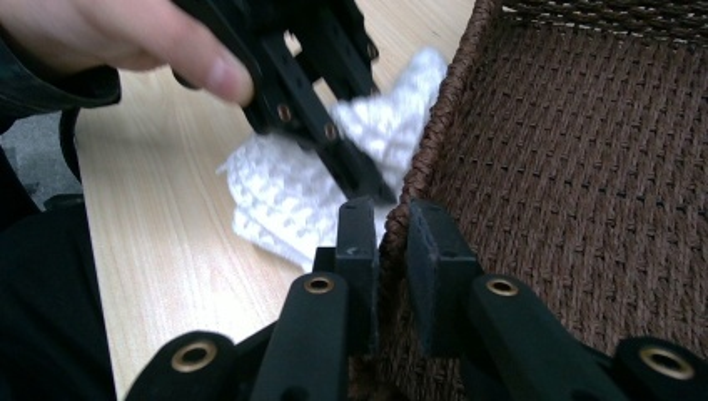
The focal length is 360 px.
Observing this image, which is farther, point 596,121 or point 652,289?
point 596,121

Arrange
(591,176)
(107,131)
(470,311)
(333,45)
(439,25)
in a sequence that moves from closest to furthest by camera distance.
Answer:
1. (470,311)
2. (333,45)
3. (591,176)
4. (107,131)
5. (439,25)

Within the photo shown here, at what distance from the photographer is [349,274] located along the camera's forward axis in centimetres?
7.5

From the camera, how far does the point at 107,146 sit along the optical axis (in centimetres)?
29.6

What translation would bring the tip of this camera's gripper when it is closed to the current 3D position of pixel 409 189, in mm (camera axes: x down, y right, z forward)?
(-10, 9, 3)

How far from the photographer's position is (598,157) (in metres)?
0.232

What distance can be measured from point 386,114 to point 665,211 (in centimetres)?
18.3

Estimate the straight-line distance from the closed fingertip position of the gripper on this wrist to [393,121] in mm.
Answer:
59

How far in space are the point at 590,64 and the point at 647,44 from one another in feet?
0.174

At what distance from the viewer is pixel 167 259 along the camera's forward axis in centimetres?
23.9

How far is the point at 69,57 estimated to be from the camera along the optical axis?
18.4cm

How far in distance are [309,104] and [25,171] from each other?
1.394m

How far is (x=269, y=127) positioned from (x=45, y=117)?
4.972 feet

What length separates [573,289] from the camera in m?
0.191

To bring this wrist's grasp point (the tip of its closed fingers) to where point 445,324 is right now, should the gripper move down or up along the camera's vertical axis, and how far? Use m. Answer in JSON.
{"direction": "down", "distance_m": 0.020}

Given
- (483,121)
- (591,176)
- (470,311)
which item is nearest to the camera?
(470,311)

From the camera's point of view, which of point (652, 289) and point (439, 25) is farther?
point (439, 25)

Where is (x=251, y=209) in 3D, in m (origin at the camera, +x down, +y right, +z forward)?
(0.005, -0.058, 0.204)

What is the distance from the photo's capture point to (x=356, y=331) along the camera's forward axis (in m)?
0.077

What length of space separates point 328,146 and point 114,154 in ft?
0.744

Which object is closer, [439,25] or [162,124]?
[162,124]

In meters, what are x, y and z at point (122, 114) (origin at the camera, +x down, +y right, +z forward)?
(-0.076, -0.203, 0.317)

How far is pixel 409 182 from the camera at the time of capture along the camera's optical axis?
0.118 metres

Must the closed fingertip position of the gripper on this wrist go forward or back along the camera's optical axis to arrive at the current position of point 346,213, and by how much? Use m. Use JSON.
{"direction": "back", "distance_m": 0.018}

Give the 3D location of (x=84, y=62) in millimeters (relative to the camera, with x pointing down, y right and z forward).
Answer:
(-73, -142, 190)

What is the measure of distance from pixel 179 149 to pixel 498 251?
249 millimetres

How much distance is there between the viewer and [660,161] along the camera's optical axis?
0.228 meters
